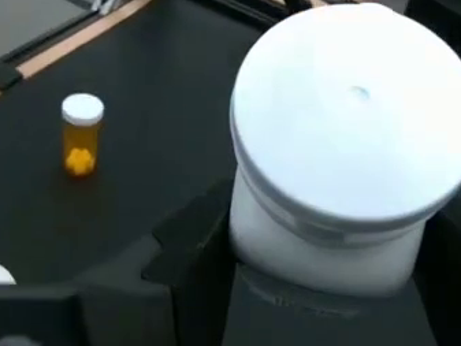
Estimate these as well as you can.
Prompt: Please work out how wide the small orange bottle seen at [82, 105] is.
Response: 2.3 centimetres

